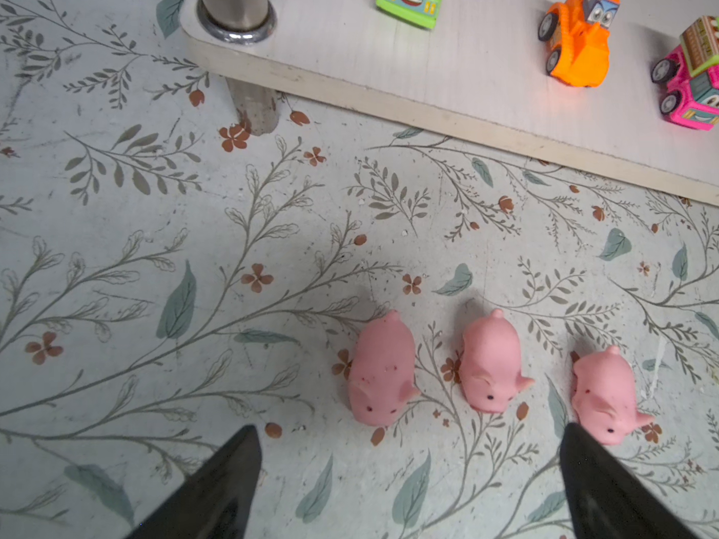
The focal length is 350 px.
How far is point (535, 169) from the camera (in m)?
0.254
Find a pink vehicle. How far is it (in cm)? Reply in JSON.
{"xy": [701, 73], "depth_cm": 19.0}
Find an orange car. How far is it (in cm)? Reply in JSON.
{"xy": [575, 23], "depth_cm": 17.6}
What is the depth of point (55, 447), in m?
0.139
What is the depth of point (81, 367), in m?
0.149
